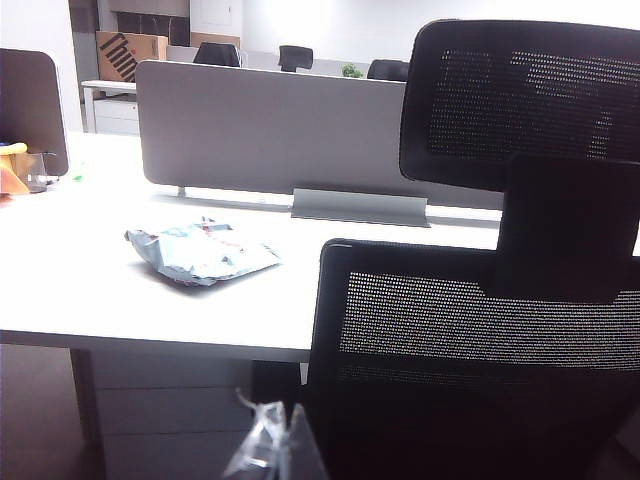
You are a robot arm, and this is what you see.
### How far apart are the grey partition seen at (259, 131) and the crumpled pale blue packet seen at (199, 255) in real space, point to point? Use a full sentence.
The vector from the grey partition seen at (259, 131) to the crumpled pale blue packet seen at (199, 255) has a length of 47.3 cm.

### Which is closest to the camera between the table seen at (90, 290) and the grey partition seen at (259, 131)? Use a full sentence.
Between the table seen at (90, 290) and the grey partition seen at (259, 131), the one that comes first in depth is the table.

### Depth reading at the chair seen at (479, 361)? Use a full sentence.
The depth of the chair seen at (479, 361) is 51.9 cm.

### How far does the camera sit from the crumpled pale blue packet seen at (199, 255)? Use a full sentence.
Looking through the camera, the crumpled pale blue packet seen at (199, 255) is about 85.0 cm away.

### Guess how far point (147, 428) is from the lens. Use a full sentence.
From the look of it, point (147, 428) is 103.7 cm from the camera.

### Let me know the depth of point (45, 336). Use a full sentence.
The distance between the lens and point (45, 336) is 66.1 cm.

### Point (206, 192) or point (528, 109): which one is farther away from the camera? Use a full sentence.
Depth comparison of point (206, 192) and point (528, 109): the farther is point (206, 192).

